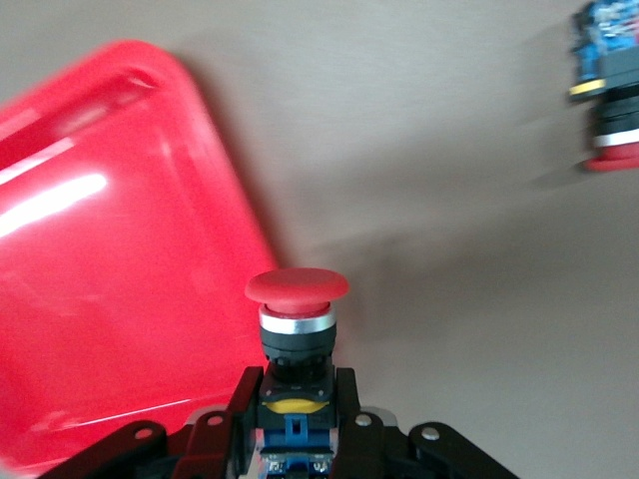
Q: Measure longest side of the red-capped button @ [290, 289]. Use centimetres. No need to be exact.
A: 4
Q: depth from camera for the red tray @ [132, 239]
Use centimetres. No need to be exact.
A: 27
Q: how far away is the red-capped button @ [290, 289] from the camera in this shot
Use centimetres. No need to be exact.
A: 13
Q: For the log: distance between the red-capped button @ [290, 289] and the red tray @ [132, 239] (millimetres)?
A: 186
